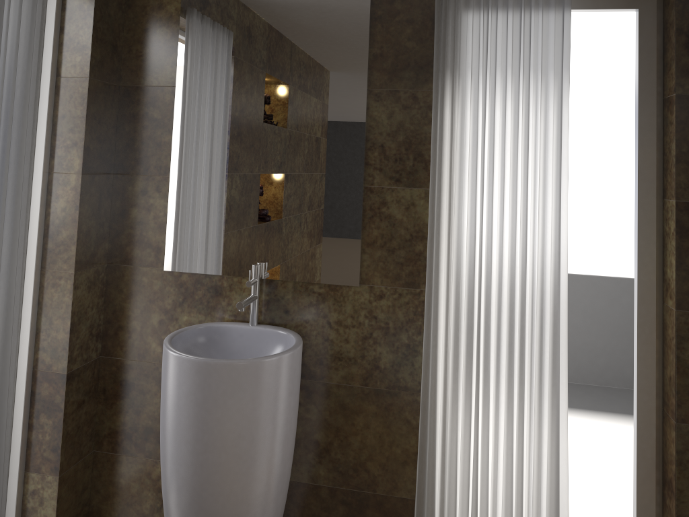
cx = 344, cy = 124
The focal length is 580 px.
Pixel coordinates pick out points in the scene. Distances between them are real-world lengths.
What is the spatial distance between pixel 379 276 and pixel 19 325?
1320mm

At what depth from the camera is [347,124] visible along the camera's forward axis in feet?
7.09

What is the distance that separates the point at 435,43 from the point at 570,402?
10.1ft

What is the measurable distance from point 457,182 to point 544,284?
44 centimetres

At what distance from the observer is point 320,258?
2.14 m

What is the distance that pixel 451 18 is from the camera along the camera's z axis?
2116 mm

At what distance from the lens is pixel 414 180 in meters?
2.10

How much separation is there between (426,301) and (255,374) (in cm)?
63

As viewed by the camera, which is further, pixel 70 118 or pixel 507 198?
pixel 70 118

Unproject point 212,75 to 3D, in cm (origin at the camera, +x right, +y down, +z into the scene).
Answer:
(-52, -19, 228)

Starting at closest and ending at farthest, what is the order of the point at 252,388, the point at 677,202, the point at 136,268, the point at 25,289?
the point at 252,388 → the point at 677,202 → the point at 25,289 → the point at 136,268

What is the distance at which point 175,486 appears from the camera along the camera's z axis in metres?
1.76

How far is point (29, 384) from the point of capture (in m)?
2.10

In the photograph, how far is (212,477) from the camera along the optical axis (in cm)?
172

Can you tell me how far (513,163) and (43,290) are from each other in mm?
1756

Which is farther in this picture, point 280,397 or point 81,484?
point 81,484

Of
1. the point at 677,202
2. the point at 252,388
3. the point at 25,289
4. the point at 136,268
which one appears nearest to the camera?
the point at 252,388

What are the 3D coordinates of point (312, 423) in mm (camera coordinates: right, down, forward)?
(-116, 1081, 2103)

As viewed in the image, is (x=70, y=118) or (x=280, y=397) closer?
(x=280, y=397)

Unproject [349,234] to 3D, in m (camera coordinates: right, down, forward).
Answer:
(0.02, 0.40, 2.12)

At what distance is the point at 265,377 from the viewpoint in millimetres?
1769

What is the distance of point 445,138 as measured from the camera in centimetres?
209

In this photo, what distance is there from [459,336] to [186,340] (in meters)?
0.95
